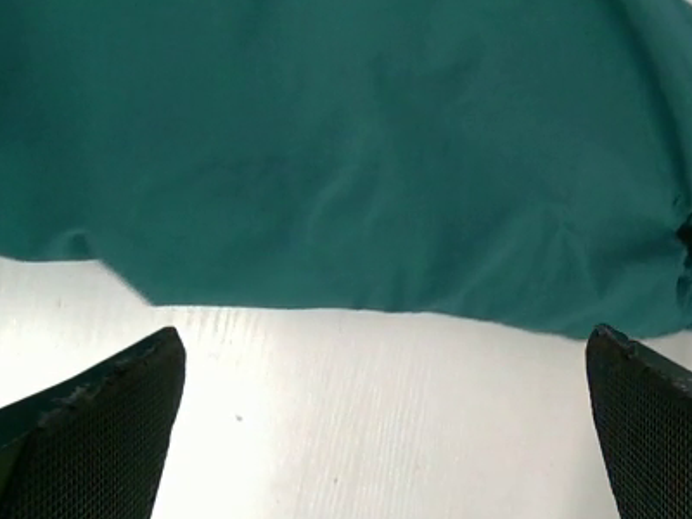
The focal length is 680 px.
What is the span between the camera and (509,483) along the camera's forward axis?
431mm

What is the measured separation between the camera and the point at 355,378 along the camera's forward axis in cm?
36.0

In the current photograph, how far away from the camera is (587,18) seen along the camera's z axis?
15.50 inches

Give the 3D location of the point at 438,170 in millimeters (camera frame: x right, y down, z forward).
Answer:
(48, -47, 357)

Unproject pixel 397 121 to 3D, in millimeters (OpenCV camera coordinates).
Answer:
(25, -69, 343)

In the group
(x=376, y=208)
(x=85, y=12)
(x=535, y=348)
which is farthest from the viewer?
(x=535, y=348)

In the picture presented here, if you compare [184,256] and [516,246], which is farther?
[516,246]

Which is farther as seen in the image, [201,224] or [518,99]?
[518,99]

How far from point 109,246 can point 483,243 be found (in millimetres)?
193

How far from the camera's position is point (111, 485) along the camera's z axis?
0.116 m

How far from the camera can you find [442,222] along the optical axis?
36.0 cm

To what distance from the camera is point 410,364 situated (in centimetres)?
37.8

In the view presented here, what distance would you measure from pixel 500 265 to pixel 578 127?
0.332 ft

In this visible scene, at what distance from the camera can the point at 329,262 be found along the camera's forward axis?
328 millimetres

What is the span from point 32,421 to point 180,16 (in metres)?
0.221

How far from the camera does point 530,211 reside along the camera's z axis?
1.256ft

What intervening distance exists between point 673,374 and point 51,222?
228mm

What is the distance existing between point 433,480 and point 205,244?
0.667 ft

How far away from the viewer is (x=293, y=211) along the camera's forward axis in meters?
0.313

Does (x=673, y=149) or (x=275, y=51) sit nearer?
(x=275, y=51)

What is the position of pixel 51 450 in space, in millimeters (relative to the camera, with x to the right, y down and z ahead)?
(-41, 26, 96)

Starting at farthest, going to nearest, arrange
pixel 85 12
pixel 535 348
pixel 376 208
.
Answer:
pixel 535 348, pixel 376 208, pixel 85 12

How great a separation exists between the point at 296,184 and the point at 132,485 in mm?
204
